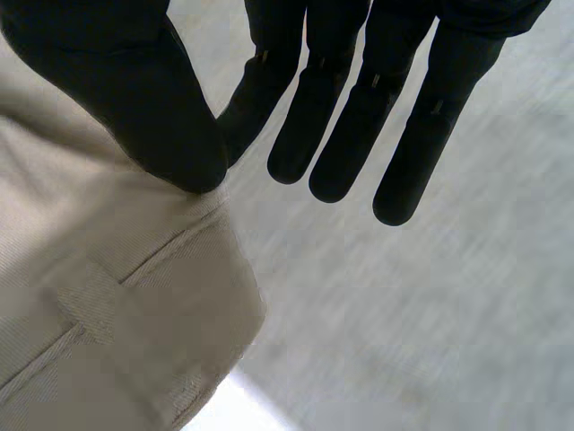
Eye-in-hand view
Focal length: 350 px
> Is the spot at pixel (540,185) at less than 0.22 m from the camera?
no
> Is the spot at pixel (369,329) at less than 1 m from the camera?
yes
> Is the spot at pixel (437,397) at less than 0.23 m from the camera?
no
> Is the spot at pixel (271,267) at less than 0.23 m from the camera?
no
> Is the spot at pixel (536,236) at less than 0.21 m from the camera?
no
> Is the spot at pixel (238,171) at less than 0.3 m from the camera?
no
